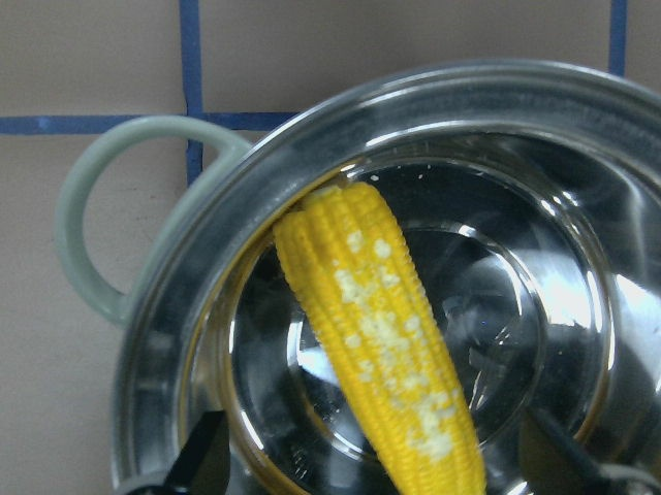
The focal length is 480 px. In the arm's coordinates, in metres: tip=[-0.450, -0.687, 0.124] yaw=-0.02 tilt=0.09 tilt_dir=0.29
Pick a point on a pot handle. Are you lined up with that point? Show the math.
Pot handle: at (99, 294)
Where the gripper would land: (357, 385)
Offset right in the image ≈ -0.084 m
Offset up in the image ≈ 0.046 m
Image right, in the arm's axes = (cos(yaw), sin(yaw)) = (cos(-0.02), sin(-0.02)) = (1.000, -0.020)
Image up, in the arm's axes = (-sin(yaw), cos(yaw)) = (0.020, 1.000)
Move = offset right × image right + offset up × image up = -0.084 × (1.000, -0.020) + 0.046 × (0.020, 1.000) = (-0.083, 0.048) m
Goal = tip + move = (-0.450, -0.687) + (-0.083, 0.048) = (-0.533, -0.639) m
Distance to move = √((-0.083)² + 0.048²) = 0.096 m
Lined up (within 0.02 m)? 0.096 ≥ 0.02, so no
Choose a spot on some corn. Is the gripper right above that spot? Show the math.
Corn: at (343, 252)
Where the gripper would land: (357, 385)
Offset right in the image ≈ -0.005 m
Offset up in the image ≈ 0.055 m
Image right, in the arm's axes = (cos(yaw), sin(yaw)) = (cos(-0.02), sin(-0.02)) = (1.000, -0.020)
Image up, in the arm's axes = (-sin(yaw), cos(yaw)) = (0.020, 1.000)
Move = offset right × image right + offset up × image up = -0.005 × (1.000, -0.020) + 0.055 × (0.020, 1.000) = (-0.004, 0.055) m
Goal = tip + move = (-0.450, -0.687) + (-0.004, 0.055) = (-0.454, -0.632) m
Distance to move = √((-0.004)² + 0.055²) = 0.055 m
Lined up (within 0.02 m)? 0.055 ≥ 0.02, so no
